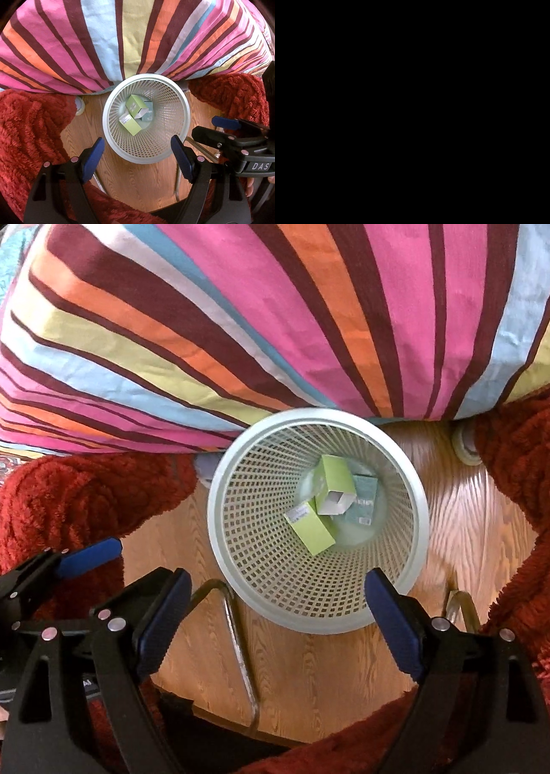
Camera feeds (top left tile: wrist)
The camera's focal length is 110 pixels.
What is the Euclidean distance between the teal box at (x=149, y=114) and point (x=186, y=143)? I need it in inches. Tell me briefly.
Somewhere around 11.7 inches.
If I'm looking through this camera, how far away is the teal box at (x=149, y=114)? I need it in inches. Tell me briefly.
18.2 inches from the camera.
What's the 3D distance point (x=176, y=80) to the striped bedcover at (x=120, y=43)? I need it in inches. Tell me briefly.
It's about 12.1 inches.
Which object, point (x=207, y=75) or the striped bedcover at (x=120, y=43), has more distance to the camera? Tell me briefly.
Point (x=207, y=75) is the farther one.
